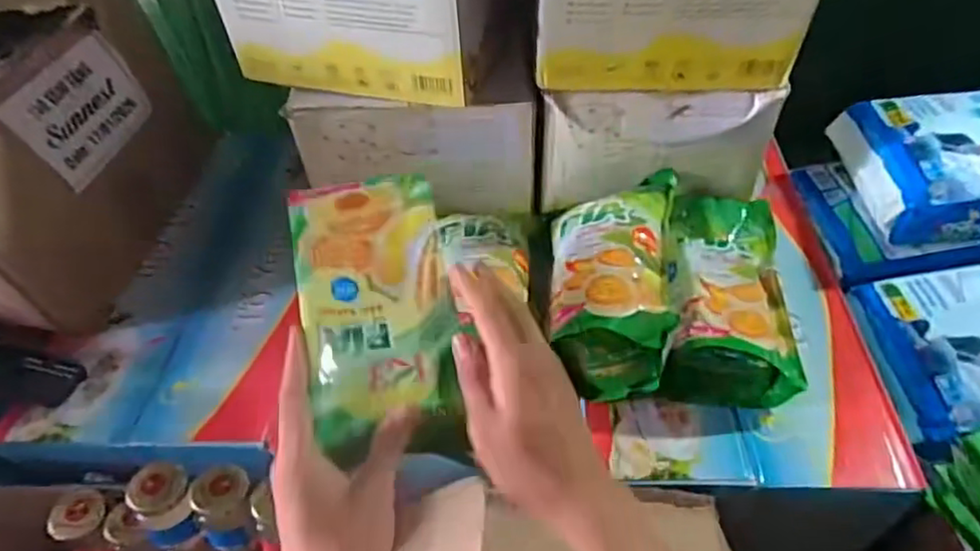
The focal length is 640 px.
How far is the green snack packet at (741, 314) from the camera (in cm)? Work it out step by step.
Opposite edges: (729, 197), (729, 407)
Real size ≈ 21.2 cm
Size in the image = 407 − 197 = 210 px
Depth = focal length × real size / size in the image = 640 × 21.2 / 210 = 64.6 cm
